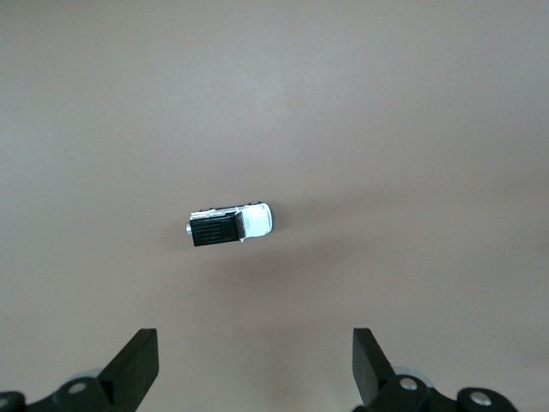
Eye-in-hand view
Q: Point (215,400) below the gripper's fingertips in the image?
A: yes
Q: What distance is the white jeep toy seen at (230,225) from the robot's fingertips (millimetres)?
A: 345
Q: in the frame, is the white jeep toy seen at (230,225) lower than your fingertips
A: no
